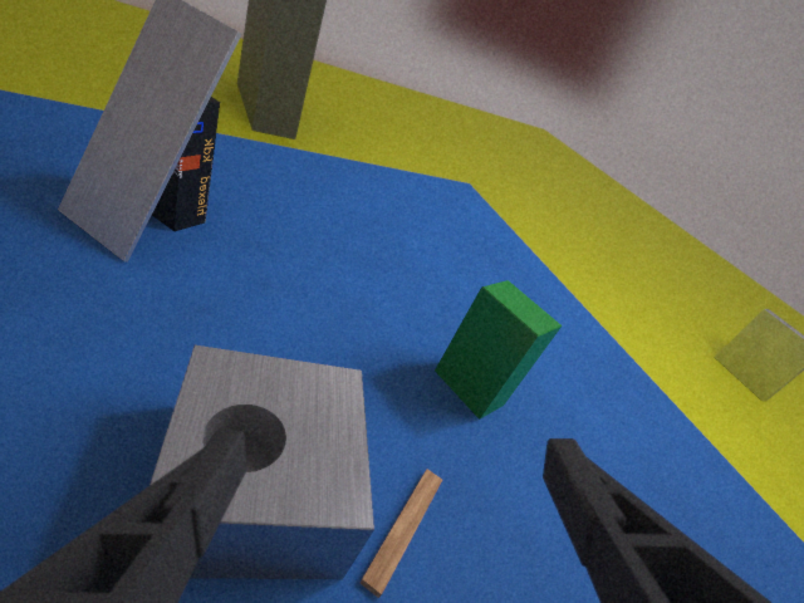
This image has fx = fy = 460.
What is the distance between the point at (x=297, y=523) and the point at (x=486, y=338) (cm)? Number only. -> 18.6
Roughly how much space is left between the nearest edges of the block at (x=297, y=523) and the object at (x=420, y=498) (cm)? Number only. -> 0.9
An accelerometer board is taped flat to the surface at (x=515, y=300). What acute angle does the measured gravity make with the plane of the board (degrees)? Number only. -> 90
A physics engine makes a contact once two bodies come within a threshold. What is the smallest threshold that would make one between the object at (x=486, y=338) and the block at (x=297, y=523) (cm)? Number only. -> 10.1
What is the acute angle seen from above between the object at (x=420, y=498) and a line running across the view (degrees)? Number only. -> 62
